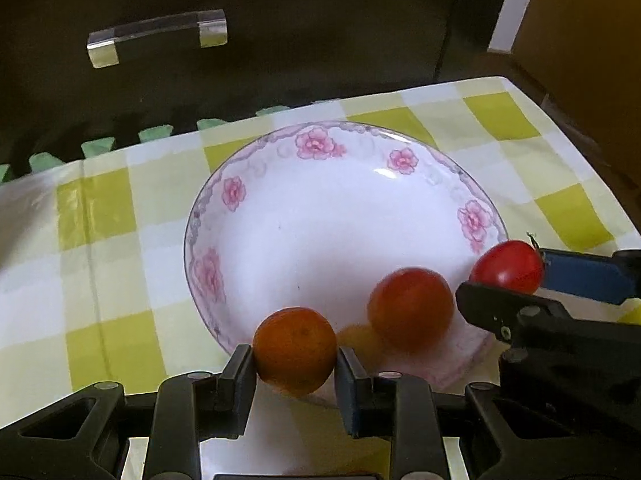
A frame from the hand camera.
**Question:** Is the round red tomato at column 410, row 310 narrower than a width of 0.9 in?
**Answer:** no

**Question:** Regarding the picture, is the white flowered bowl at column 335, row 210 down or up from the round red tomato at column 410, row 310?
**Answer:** up

